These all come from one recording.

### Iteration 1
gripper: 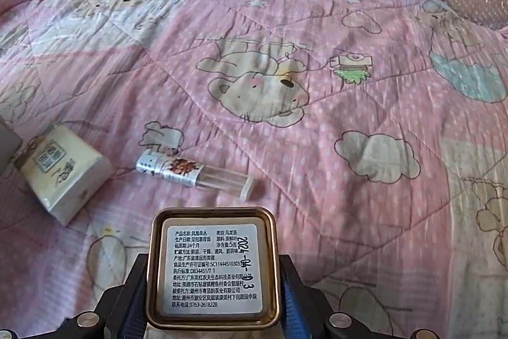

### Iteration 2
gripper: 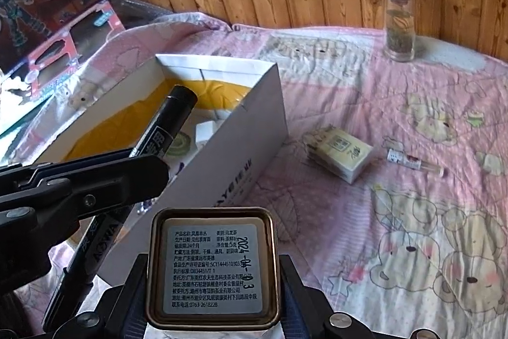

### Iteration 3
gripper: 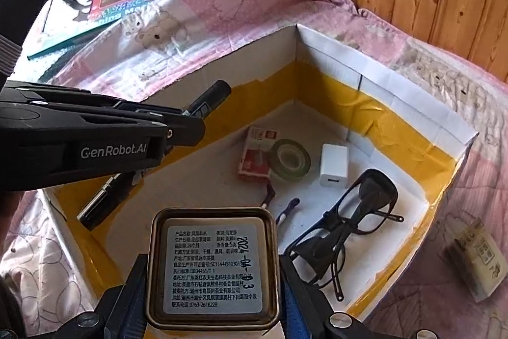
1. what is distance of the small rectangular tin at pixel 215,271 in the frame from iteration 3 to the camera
10.4 cm
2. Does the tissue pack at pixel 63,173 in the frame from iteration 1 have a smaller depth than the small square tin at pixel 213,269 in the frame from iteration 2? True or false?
false
